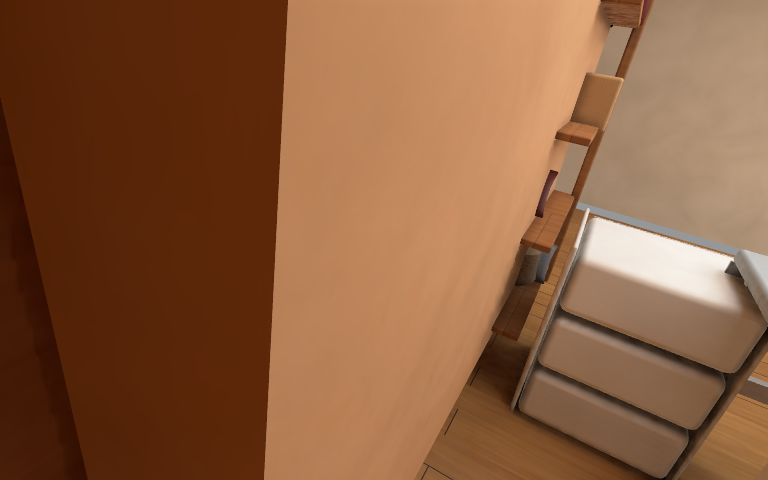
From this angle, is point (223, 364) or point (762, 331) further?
point (762, 331)

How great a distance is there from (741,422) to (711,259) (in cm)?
82.4

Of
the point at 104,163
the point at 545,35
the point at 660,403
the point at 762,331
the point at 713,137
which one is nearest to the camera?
the point at 104,163

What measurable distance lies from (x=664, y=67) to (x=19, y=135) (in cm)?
430.7

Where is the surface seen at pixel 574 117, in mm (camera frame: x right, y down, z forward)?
(682, -439, 1534)

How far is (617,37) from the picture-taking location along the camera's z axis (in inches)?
141.57

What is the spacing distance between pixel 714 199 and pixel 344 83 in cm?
442.7

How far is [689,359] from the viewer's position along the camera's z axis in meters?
1.30

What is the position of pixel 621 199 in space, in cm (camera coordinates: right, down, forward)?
(220.2, -37.5, 397.3)

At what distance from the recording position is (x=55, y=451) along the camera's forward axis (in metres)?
0.56

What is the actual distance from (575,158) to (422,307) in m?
3.99

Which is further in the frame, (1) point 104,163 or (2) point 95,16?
(1) point 104,163

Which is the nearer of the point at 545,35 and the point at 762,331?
the point at 545,35

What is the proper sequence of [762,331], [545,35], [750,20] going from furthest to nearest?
1. [750,20]
2. [762,331]
3. [545,35]

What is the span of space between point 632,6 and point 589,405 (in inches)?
47.90

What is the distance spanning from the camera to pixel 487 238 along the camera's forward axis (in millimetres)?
837

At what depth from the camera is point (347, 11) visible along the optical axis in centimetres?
21.9

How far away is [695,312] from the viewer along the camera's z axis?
3.936 ft

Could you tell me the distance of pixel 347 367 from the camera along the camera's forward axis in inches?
15.54

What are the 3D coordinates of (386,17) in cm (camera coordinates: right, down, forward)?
(0.1, -13.1, 25.3)

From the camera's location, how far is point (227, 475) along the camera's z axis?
345 millimetres

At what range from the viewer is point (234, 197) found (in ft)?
0.78

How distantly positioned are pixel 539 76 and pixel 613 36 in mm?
3608
